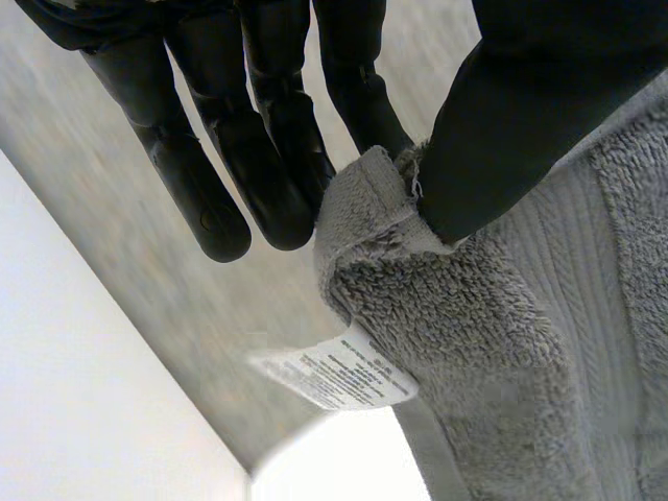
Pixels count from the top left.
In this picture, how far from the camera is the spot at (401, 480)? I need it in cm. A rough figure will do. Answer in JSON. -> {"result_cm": 47}
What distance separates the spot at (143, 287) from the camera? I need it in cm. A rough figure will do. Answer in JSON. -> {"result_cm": 67}
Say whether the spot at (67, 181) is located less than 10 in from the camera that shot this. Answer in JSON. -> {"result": false}
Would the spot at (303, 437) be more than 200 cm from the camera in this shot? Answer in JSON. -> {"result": false}
